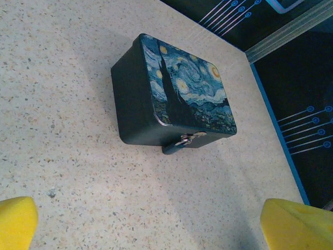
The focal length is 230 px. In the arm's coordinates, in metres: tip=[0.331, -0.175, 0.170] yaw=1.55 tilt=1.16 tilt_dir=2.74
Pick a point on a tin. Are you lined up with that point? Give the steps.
Tin: pixel (174, 93)
Where the gripper would land if lowered straight down: (34, 236)
Offset right in the picture ≈ 0.105 m
Offset up in the picture ≈ 0.163 m
Picture right, in the arm's axes = (cos(yaw), sin(yaw)) = (cos(1.55), sin(1.55)) = (0.021, 1.000)
Picture up, in the arm's axes = (-sin(yaw), cos(yaw)) = (-1.000, 0.021)
Move = offset right × picture right + offset up × picture up = 0.105 × (0.021, 1.000) + 0.163 × (-1.000, 0.021) = (-0.161, 0.108) m
New position = tip + move = (0.331, -0.175) + (-0.161, 0.108) = (0.170, -0.067) m
Distance to move = √((-0.161)² + 0.108²) = 0.194 m
Lined up (within 0.02 m)? 0.194 ≥ 0.02, so no
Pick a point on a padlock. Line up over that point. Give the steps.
Padlock: pixel (184, 142)
Where the gripper would land if lowered straight down: (34, 236)
Offset right in the picture ≈ 0.161 m
Offset up in the picture ≈ 0.129 m
Picture right, in the arm's axes = (cos(yaw), sin(yaw)) = (cos(1.55), sin(1.55)) = (0.021, 1.000)
Picture up, in the arm's axes = (-sin(yaw), cos(yaw)) = (-1.000, 0.021)
Move = offset right × picture right + offset up × picture up = 0.161 × (0.021, 1.000) + 0.129 × (-1.000, 0.021) = (-0.126, 0.164) m
New position = tip + move = (0.331, -0.175) + (-0.126, 0.164) = (0.205, -0.011) m
Distance to move = √((-0.126)² + 0.164²) = 0.207 m
Already lined up (within 0.02 m)? 0.207 ≥ 0.02, so no
